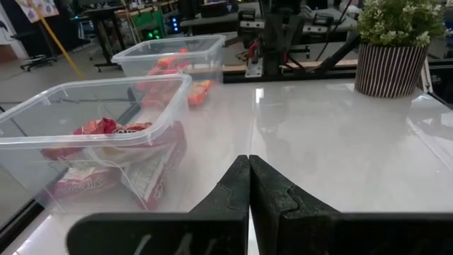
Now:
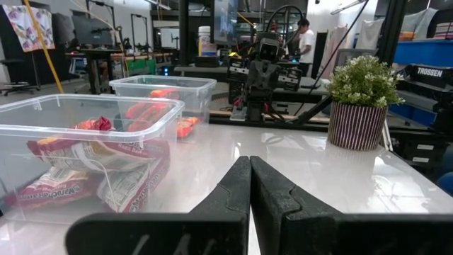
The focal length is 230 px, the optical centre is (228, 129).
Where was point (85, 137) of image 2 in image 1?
[91, 142]
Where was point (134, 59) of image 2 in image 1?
[139, 14]
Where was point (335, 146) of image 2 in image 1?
[363, 96]
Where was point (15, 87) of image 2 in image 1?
[35, 61]
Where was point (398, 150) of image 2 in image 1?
[440, 88]
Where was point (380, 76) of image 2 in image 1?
[423, 5]
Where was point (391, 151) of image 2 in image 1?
[430, 93]
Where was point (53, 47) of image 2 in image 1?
[57, 12]
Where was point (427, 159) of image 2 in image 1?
out of view
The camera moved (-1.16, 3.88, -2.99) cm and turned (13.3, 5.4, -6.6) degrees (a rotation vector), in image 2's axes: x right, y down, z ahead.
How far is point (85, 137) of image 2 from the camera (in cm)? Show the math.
Match in image 1: (91, 142)
Lens distortion: small
Without the rotation = (91, 142) rotated by (-13.3, -5.4, 6.6) degrees = (50, 181)
Parallax in y = 181 - 137 = 44 px
Pixels from centre = 181 - 129 = 52 px
Depth = (focal length * move down - pixels from centre * move ahead) / parallax = (230 * 3.88 - 52 * (-2.99)) / 44 = (892.4 - (-155.48)) / 44 = 1047.88 / 44 = 23.8 cm
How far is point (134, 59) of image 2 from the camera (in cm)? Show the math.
Match in image 1: (139, 14)
Lens distortion: small
Without the rotation = (139, 14) rotated by (-13.3, -5.4, 6.6) degrees = (133, 62)
Parallax in y = 62 - 59 = 3 px, too small to triangulate
Depth by eye: about 470.5 cm
